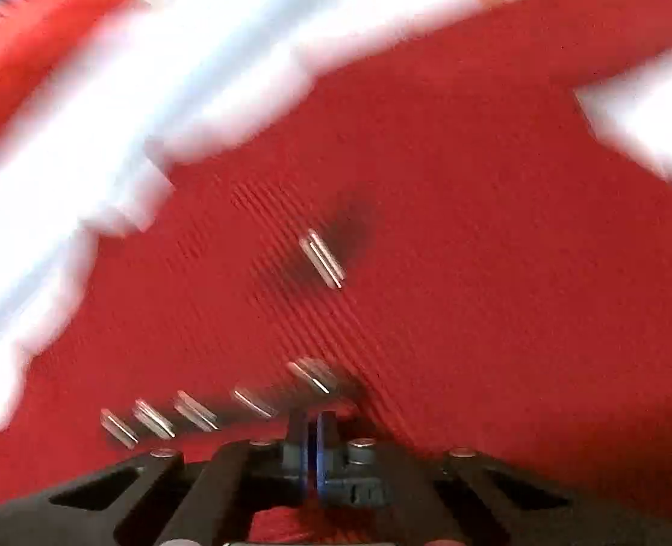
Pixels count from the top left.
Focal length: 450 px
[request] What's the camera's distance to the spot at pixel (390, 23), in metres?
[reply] 0.343 m
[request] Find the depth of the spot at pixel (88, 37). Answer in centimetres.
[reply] 51.0 cm
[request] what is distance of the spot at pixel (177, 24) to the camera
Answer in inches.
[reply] 22.2 in
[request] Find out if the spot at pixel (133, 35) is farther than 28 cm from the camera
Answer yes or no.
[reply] Yes
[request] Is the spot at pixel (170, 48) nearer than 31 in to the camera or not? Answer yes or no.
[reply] Yes
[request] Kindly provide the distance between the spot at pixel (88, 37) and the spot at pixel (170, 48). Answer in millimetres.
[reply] 133 mm
